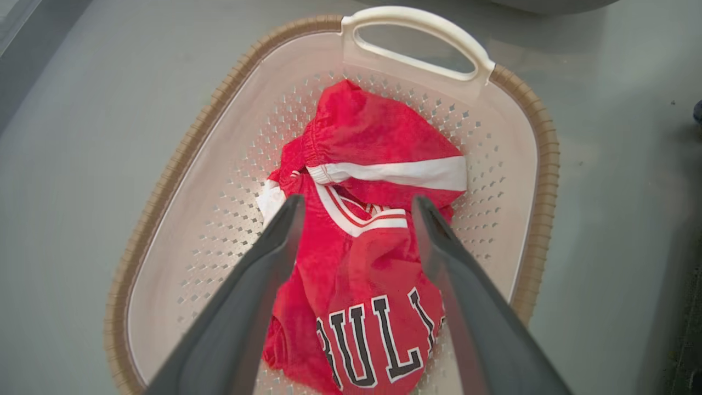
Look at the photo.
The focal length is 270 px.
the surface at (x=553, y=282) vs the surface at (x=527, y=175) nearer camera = The surface at (x=527, y=175).
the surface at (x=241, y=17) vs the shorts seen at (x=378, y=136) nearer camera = The shorts seen at (x=378, y=136).
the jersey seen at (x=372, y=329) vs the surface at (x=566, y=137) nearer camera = The jersey seen at (x=372, y=329).
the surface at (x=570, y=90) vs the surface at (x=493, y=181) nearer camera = The surface at (x=493, y=181).
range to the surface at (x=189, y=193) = 20 centimetres.
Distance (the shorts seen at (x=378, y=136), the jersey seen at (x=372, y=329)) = 16 centimetres.
